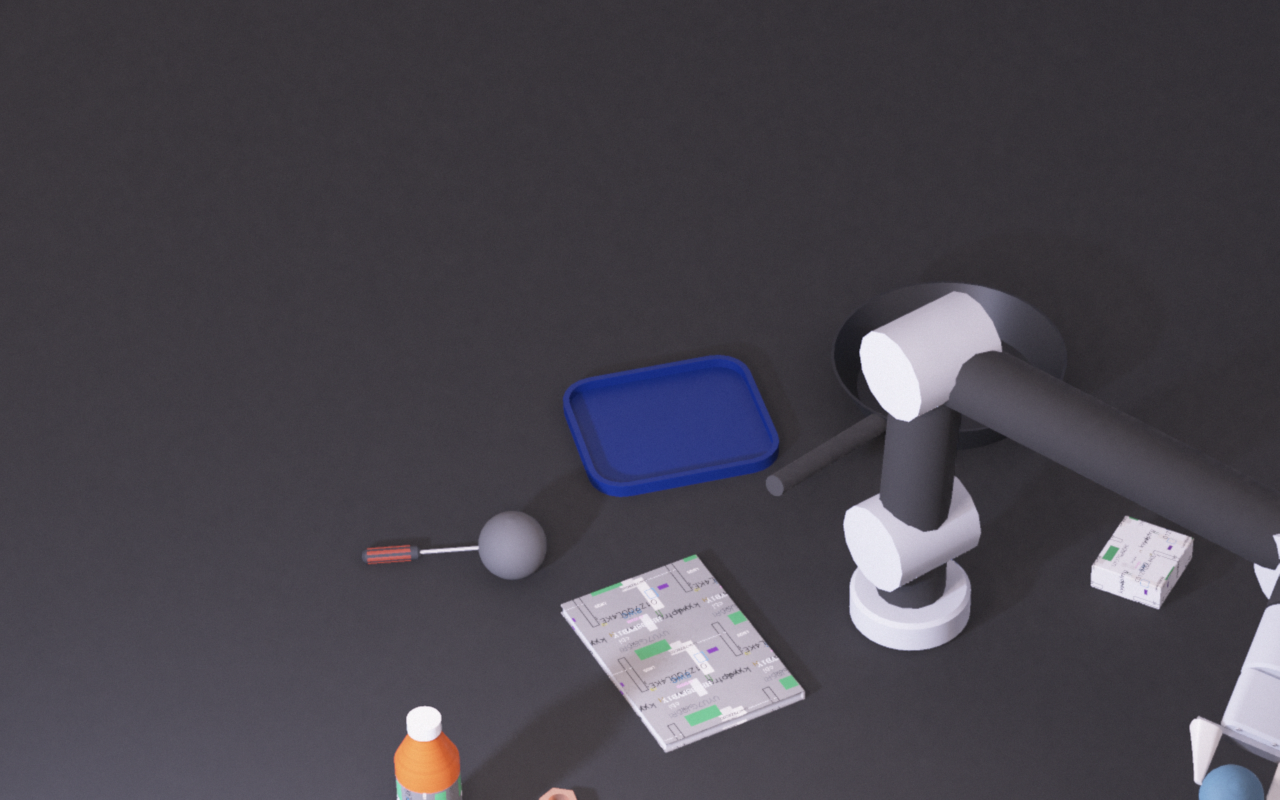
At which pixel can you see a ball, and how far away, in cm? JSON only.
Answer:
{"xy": [512, 545], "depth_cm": 398.8}

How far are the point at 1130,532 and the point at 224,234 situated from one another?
1.066 metres

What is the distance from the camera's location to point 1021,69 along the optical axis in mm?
4657

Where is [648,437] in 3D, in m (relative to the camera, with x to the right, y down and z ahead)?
(0.009, 0.038, 4.185)

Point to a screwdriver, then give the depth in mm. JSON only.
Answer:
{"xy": [402, 553], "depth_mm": 4047}

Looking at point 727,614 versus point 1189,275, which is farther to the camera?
point 1189,275

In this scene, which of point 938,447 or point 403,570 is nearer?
point 938,447

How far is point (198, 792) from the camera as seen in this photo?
3.822 metres

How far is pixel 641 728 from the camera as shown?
12.708 ft

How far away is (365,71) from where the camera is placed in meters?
4.681

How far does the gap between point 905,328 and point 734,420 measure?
50.9 centimetres

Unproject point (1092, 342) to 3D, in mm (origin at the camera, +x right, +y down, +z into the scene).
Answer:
(469, -60, 4289)

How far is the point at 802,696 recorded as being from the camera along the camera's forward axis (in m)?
3.896

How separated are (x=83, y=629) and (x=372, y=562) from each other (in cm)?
28.8

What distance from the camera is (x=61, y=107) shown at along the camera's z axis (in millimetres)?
4641

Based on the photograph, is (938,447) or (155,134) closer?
(938,447)

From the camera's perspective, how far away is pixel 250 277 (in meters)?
4.401

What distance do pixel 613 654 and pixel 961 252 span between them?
2.363ft

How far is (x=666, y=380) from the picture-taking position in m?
4.252
